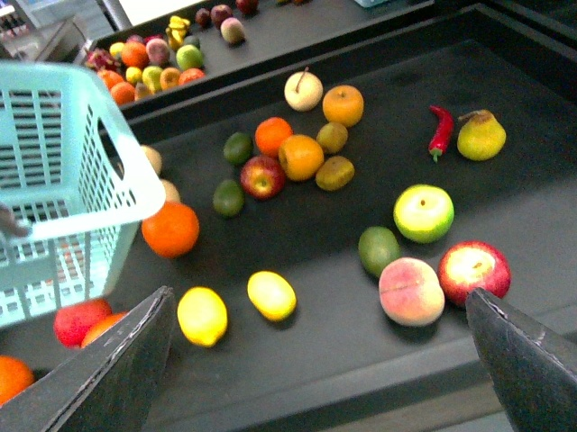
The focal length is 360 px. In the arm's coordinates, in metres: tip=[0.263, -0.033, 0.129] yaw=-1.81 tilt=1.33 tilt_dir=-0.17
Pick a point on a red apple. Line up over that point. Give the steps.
Red apple: pixel (474, 270)
Where the gripper would land: below the image
Offset right in the image ≈ 0.139 m
Offset up in the image ≈ 0.203 m
Image right, in the arm's axes = (cos(yaw), sin(yaw)) = (cos(-1.81), sin(-1.81)) = (-0.237, -0.972)
Image up, in the arm's axes = (-sin(yaw), cos(yaw)) = (0.972, -0.237)
Move = offset right × image right + offset up × image up = 0.139 × (-0.237, -0.972) + 0.203 × (0.972, -0.237) = (0.164, -0.183) m
New position = tip + move = (0.263, -0.033) + (0.164, -0.183) = (0.427, -0.216) m
Distance to move = √(0.164² + (-0.183)²) = 0.246 m
Lined up already (within 0.02 m)? 0.246 ≥ 0.02, so no
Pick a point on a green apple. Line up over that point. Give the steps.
Green apple: pixel (422, 212)
Where the gripper would land: below the image
Offset right in the image ≈ 0.105 m
Offset up in the image ≈ 0.305 m
Image right, in the arm's axes = (cos(yaw), sin(yaw)) = (cos(-1.81), sin(-1.81)) = (-0.237, -0.972)
Image up, in the arm's axes = (-sin(yaw), cos(yaw)) = (0.972, -0.237)
Move = offset right × image right + offset up × image up = 0.105 × (-0.237, -0.972) + 0.305 × (0.972, -0.237) = (0.272, -0.174) m
New position = tip + move = (0.263, -0.033) + (0.272, -0.174) = (0.535, -0.207) m
Distance to move = √(0.272² + (-0.174)²) = 0.323 m
Lined up already (within 0.02 m)? 0.323 ≥ 0.02, so no
